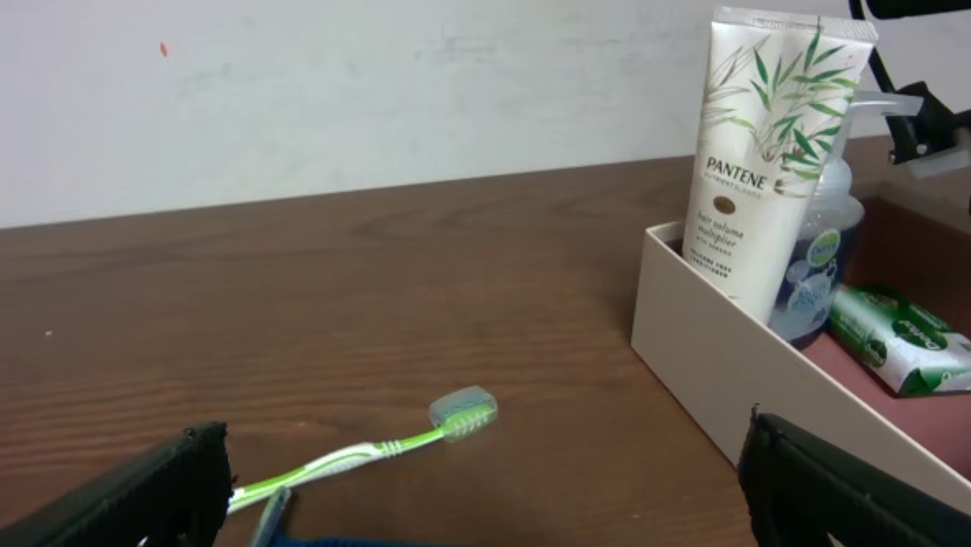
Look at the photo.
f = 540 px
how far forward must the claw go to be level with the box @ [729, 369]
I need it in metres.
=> Roughly 0.14 m ahead of the tips.
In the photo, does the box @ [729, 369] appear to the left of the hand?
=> Nope
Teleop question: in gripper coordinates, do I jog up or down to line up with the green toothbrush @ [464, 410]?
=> Shift down.
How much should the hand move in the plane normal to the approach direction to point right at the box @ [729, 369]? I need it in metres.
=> It's 0.13 m right and 0.10 m down.
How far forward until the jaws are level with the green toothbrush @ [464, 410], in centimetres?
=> 17 cm from the fingertips.
